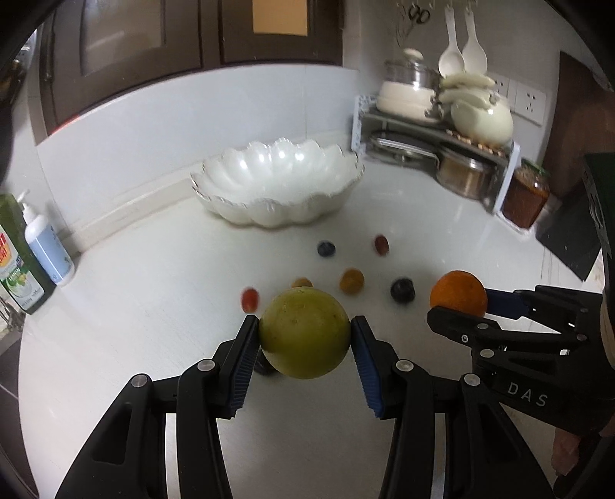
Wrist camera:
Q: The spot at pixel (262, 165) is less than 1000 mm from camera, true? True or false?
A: true
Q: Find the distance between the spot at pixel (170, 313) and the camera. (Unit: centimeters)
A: 23.6 cm
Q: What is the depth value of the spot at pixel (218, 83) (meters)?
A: 0.336 m
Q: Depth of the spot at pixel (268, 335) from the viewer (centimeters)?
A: 10.3 cm
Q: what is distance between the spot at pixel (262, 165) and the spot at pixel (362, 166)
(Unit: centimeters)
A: 21.9 cm
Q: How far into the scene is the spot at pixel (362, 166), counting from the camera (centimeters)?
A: 34.6 cm
